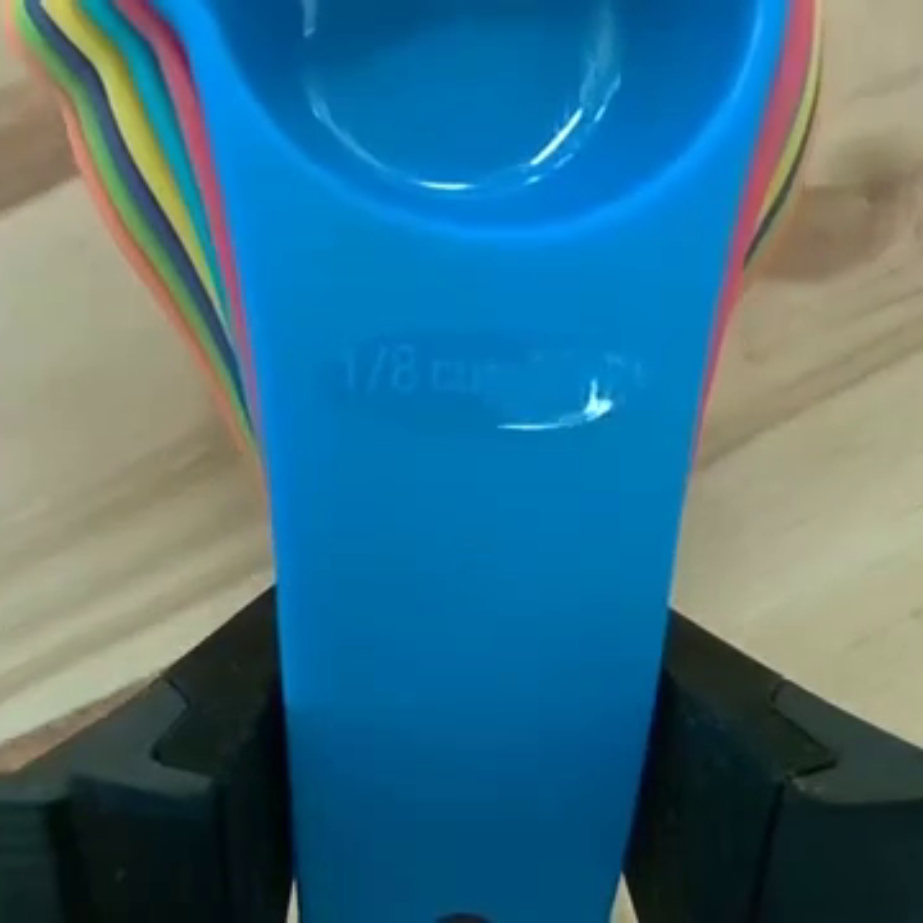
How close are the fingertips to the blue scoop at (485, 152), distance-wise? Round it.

About 0.06 m.

